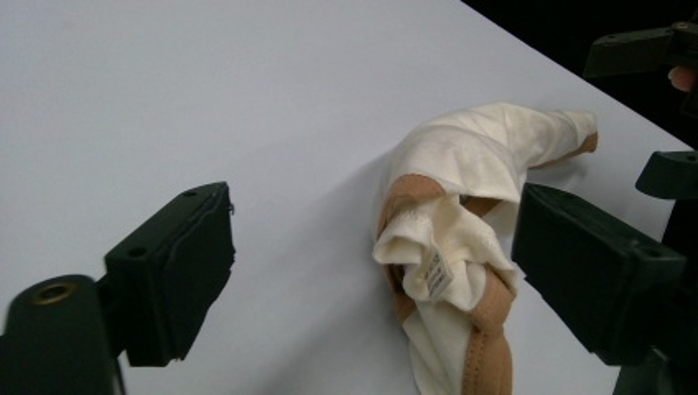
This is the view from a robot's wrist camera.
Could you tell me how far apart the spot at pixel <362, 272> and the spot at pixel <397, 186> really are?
2.5 inches.
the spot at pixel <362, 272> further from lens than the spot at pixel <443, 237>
Yep.
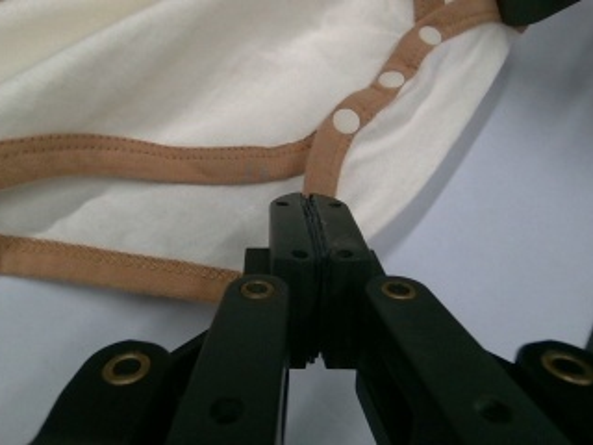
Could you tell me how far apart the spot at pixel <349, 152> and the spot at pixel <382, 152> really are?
0.5 inches.
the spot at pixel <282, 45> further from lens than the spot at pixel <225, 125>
Yep.
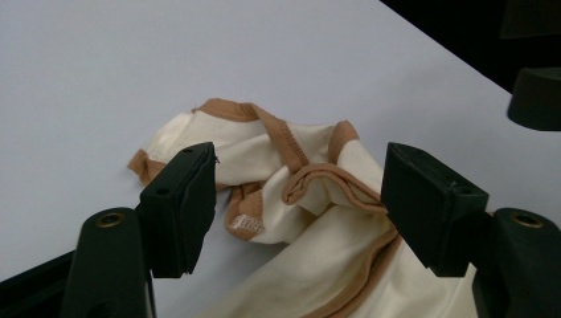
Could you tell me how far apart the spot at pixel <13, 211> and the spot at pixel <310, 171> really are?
5.9 inches.
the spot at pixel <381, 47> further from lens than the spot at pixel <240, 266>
Yep.
